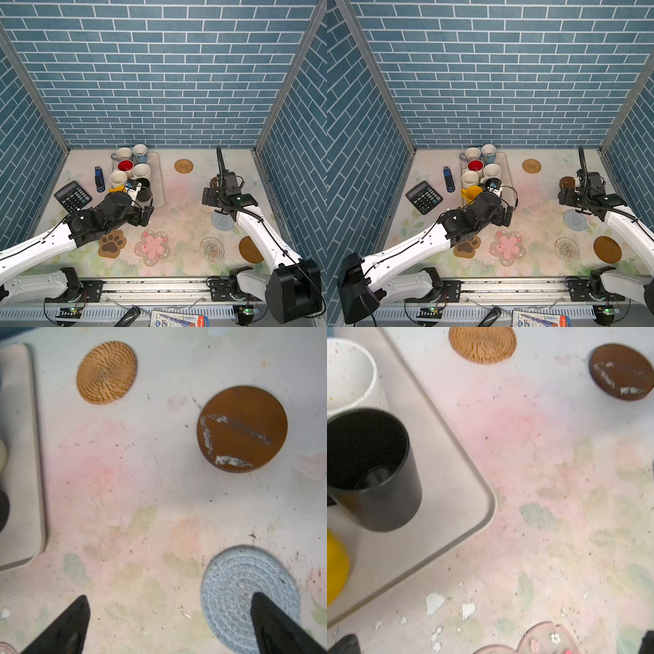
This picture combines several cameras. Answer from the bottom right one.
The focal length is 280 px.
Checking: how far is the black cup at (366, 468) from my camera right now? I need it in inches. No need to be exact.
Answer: 13
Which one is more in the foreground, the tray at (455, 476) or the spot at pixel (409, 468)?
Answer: spot at pixel (409, 468)
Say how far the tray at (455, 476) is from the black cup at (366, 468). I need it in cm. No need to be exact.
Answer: 10
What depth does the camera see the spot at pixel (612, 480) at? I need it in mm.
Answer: 376
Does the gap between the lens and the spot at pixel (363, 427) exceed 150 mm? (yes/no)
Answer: yes
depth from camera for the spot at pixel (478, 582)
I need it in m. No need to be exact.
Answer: 0.31
